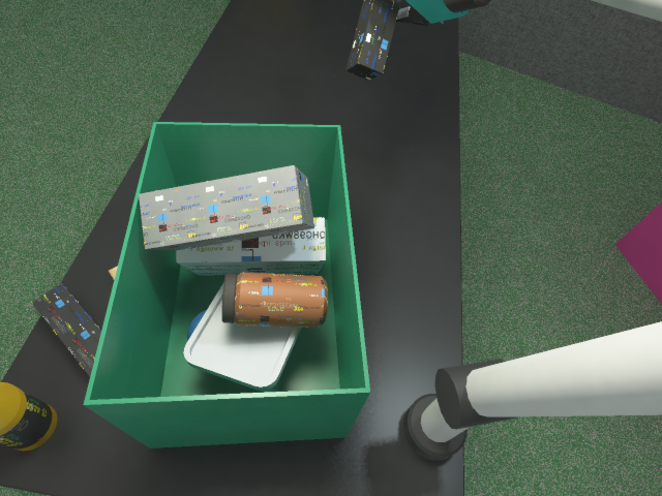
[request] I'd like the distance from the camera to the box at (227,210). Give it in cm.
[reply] 49.5 cm
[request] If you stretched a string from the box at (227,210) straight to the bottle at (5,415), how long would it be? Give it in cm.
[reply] 33.7 cm
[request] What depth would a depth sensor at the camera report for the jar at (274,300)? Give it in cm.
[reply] 52.1 cm
